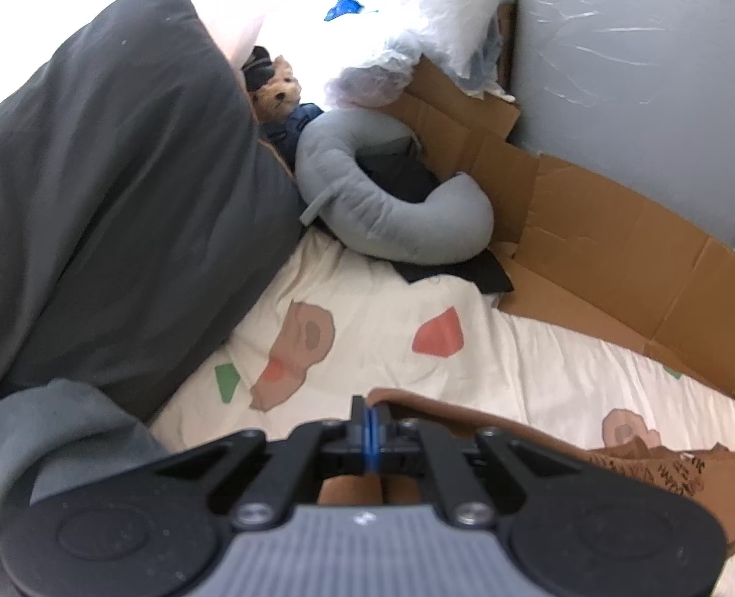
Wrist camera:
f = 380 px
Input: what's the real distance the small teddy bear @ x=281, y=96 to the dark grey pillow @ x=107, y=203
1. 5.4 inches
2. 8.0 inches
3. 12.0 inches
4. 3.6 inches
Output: 3. 12.0 inches
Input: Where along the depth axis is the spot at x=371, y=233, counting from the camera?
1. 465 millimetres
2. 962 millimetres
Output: 1. 465 millimetres
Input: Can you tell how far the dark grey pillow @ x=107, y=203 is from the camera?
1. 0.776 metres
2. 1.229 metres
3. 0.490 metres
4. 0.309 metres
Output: 4. 0.309 metres
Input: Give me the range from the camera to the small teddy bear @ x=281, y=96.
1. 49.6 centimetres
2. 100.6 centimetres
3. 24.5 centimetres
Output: 1. 49.6 centimetres
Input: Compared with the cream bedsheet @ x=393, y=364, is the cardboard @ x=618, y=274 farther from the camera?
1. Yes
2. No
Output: 1. Yes
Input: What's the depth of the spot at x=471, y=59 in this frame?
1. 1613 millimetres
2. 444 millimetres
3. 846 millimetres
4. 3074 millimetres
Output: 2. 444 millimetres
